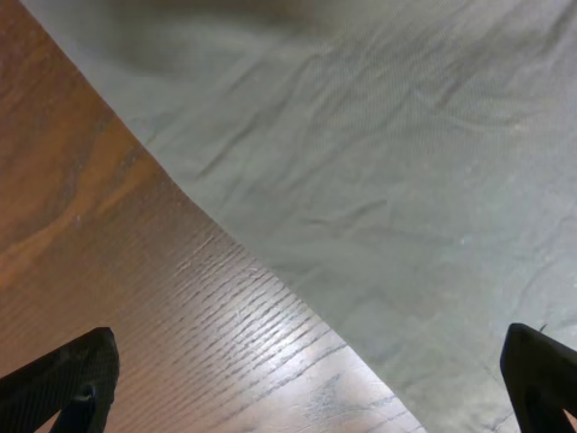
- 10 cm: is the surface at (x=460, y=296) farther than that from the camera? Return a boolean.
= true
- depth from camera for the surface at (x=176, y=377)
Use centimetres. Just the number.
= 26.4
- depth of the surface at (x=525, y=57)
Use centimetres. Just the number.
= 19.4
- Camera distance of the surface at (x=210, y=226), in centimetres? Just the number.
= 23.7
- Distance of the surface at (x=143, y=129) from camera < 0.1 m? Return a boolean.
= false
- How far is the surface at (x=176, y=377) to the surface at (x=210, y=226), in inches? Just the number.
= 4.3
